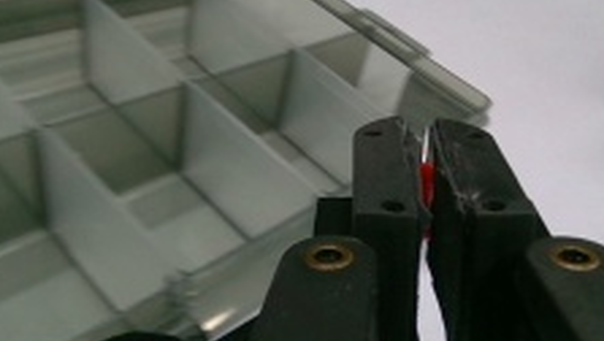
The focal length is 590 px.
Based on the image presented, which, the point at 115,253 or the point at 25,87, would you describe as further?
the point at 25,87

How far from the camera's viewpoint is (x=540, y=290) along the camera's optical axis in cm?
6.6

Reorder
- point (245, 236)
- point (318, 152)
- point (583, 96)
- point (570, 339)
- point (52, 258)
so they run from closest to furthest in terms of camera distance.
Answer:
point (570, 339) → point (52, 258) → point (245, 236) → point (318, 152) → point (583, 96)

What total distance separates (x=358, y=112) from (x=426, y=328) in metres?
0.08

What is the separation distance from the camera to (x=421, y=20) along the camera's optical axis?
36.1 centimetres

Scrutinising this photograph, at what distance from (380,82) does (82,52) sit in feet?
0.40

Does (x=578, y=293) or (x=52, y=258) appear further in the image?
(x=52, y=258)

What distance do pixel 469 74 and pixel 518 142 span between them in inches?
2.24

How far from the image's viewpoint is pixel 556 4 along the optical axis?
44.2cm

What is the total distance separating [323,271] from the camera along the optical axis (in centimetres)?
7.0

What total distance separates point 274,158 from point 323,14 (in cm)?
11.7

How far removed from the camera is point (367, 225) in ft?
0.26

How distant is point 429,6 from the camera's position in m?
0.38

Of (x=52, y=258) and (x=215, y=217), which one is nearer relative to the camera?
(x=52, y=258)

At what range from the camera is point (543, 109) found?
313 millimetres

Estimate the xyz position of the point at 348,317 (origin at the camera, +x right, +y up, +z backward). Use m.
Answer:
(0.005, -0.016, -0.063)

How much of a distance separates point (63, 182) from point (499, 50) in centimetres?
27.7

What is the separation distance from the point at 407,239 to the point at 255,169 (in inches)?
4.39

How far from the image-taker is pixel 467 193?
0.262 ft

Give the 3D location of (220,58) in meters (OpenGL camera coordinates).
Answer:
(-0.034, 0.049, -0.262)

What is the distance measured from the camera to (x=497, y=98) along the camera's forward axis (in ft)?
1.02

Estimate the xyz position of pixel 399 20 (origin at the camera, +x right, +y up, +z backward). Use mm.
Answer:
(60, 92, -354)

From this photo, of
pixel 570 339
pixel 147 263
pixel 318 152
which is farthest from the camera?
pixel 318 152
